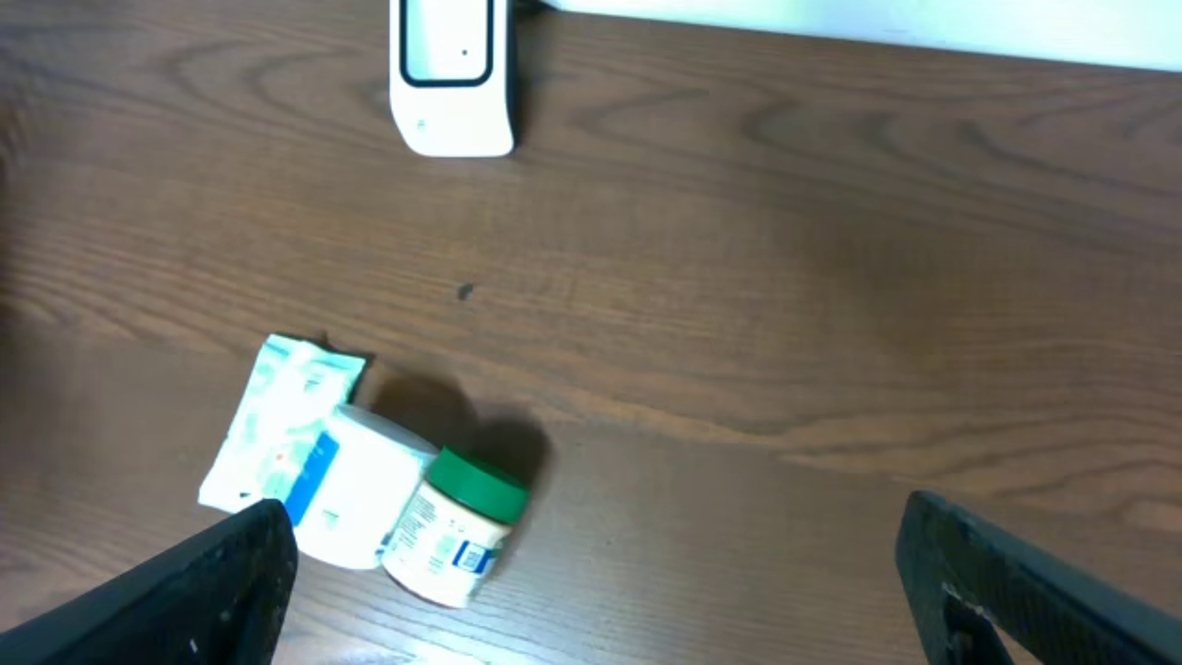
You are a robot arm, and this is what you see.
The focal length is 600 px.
In the real world, how wide is the green lid? (Unit: centimeters)
2.8 centimeters.
How far from the camera would you say the green lid is?
A: 37.6 centimeters
B: 71.8 centimeters
A
Tell me how long the green lid is, end to end.
A: 6.5 centimeters
B: 2.2 centimeters
C: 3.8 centimeters
D: 11.2 centimeters
A
